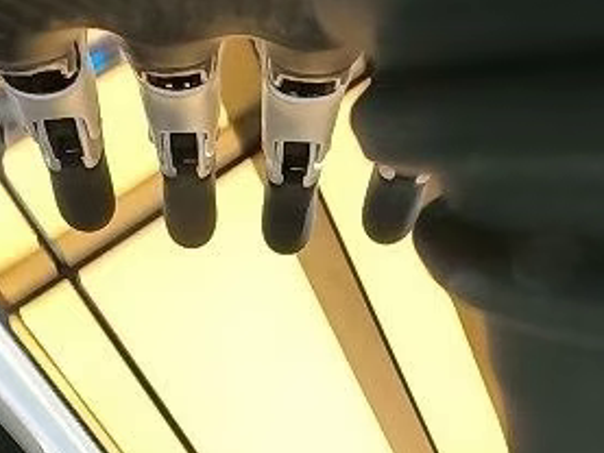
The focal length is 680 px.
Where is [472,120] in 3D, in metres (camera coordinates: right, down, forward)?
(0.015, -0.009, 0.065)

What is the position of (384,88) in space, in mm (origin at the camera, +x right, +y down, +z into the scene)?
(8, -13, 71)

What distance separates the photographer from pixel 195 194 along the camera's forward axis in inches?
7.17

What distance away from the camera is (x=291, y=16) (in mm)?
90

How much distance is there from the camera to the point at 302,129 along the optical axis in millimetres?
163

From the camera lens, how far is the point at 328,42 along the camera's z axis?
98mm

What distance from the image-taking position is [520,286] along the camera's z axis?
68 millimetres

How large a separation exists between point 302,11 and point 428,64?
0.093 feet

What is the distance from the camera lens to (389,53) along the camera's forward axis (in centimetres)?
6.9

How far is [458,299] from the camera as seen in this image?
7.5 centimetres

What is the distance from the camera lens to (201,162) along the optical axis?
17.4 centimetres

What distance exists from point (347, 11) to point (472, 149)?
0.018 metres

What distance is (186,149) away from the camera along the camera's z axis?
16.9 cm

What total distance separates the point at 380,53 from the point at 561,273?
0.087ft

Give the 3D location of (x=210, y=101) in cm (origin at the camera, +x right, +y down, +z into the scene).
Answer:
(-2.1, -2.7, 15.8)
